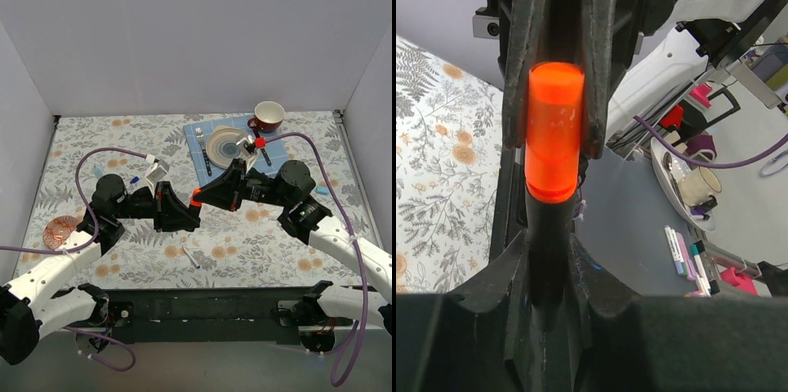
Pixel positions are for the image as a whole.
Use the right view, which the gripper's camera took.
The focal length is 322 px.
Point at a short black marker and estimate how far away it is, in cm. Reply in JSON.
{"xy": [545, 260], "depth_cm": 11.6}
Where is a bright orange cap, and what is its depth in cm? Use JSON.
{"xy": [554, 131], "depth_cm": 8.2}
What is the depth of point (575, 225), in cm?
58.4
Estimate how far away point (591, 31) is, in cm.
8.5
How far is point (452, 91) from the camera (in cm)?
59.8
